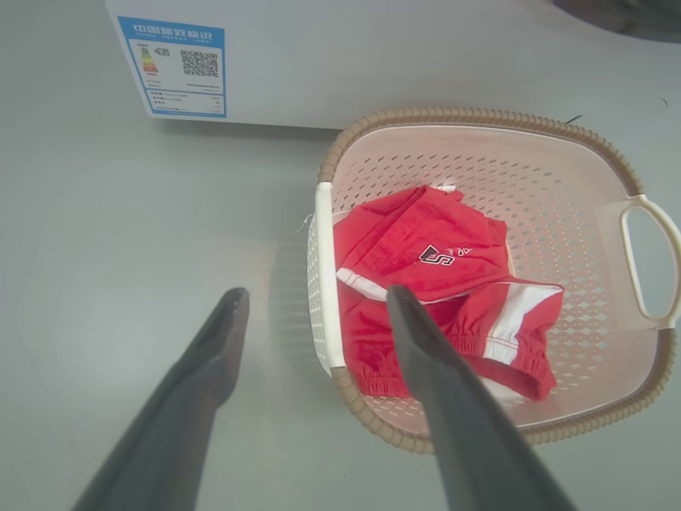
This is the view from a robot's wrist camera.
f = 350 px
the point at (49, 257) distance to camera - 0.311 m
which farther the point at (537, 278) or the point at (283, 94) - the point at (537, 278)
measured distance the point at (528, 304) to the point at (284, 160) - 0.281 m
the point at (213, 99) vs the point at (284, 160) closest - the point at (213, 99)
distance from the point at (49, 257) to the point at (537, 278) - 0.502 m
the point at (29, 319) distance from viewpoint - 0.296 m
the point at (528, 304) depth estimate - 0.292 m
